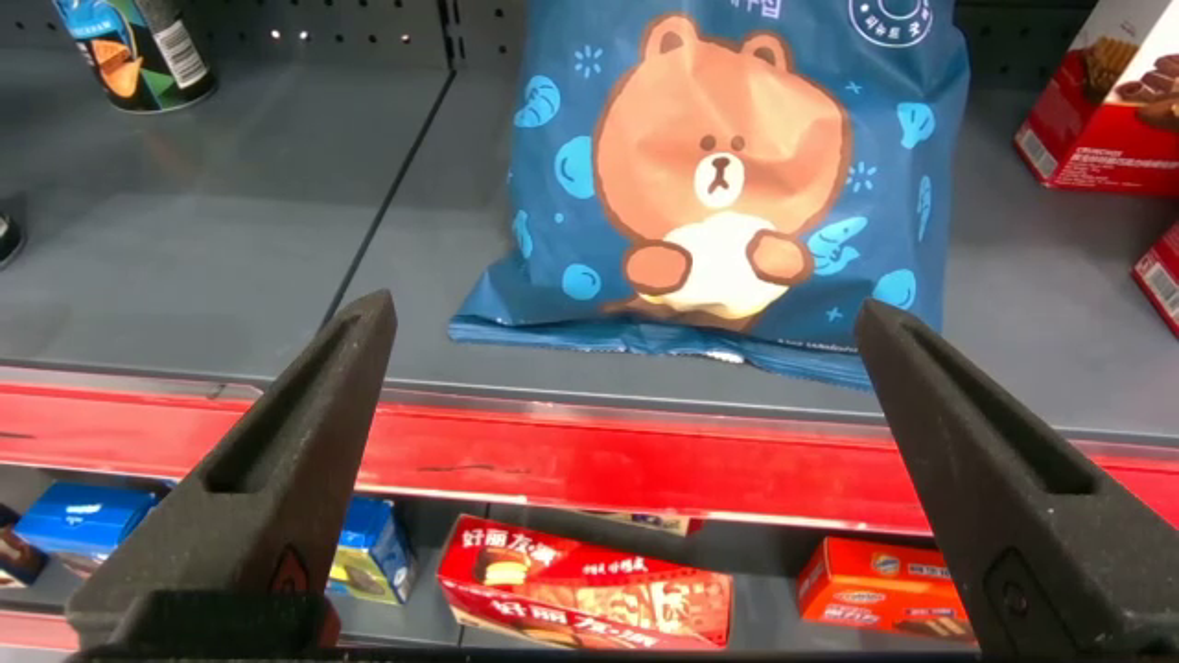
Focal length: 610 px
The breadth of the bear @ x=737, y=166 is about 2.8 inches.
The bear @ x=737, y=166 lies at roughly 6.9 inches from the camera.
